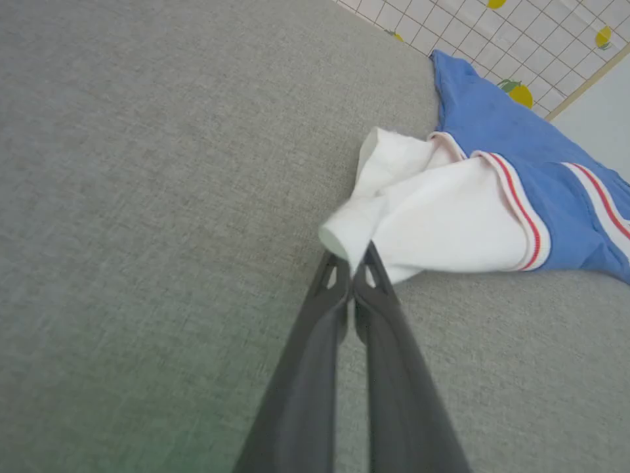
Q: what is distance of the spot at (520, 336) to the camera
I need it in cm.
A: 15.7 cm
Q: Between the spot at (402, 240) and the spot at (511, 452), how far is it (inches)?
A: 3.9 in
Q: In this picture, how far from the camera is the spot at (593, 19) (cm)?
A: 57.3 cm
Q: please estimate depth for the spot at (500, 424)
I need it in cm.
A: 13.1 cm
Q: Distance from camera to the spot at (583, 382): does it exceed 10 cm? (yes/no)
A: Yes
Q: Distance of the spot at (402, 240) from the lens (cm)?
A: 13.0 cm
